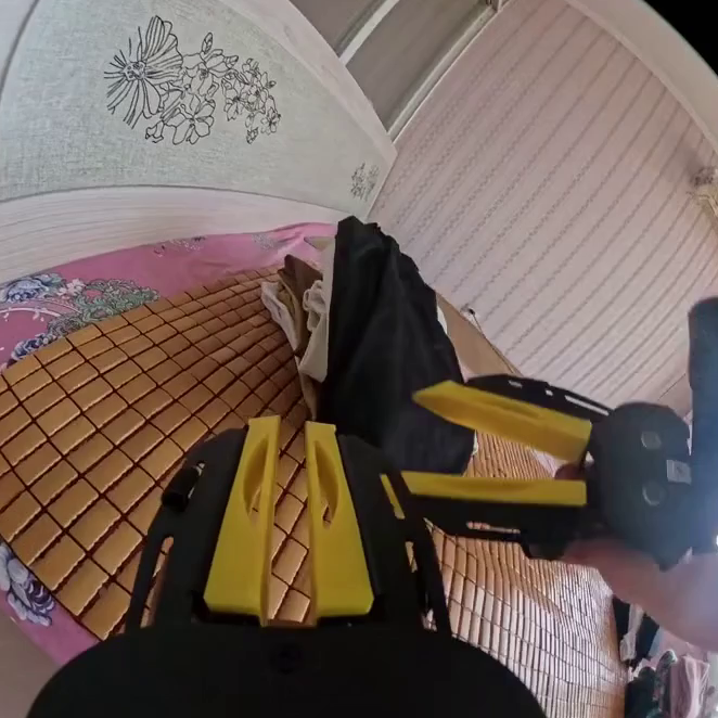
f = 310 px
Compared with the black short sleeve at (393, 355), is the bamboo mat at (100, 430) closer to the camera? Yes.
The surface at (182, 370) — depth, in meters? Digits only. 0.313
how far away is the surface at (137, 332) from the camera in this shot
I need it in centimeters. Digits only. 30.5
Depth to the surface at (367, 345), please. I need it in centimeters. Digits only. 38.1
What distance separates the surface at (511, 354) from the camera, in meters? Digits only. 2.172
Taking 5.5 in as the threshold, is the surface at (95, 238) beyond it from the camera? Yes.
